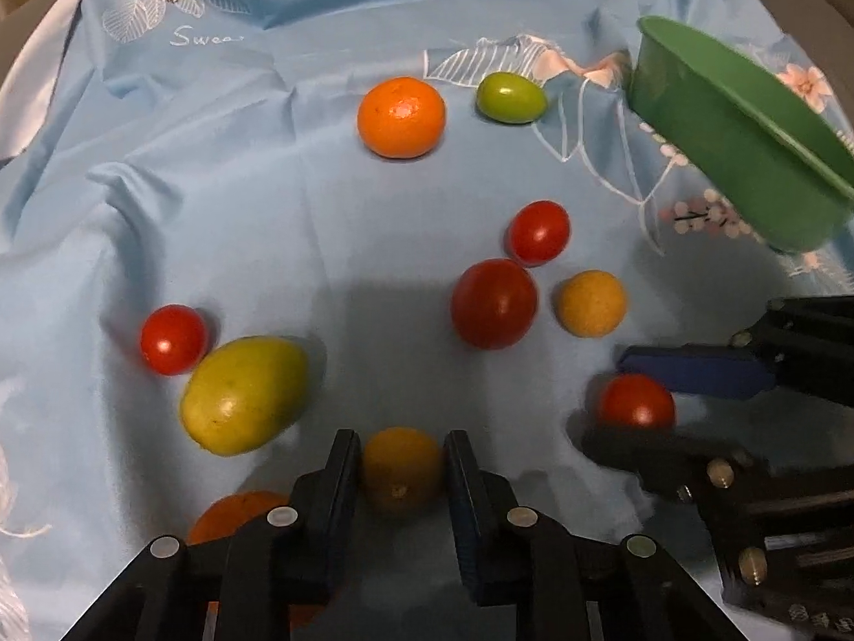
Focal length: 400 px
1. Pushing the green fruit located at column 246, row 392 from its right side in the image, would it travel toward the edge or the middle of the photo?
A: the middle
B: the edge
B: the edge
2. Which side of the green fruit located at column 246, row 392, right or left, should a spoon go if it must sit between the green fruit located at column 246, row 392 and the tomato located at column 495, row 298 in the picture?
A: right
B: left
A: right
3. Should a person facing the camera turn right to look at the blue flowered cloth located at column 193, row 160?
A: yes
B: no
A: yes
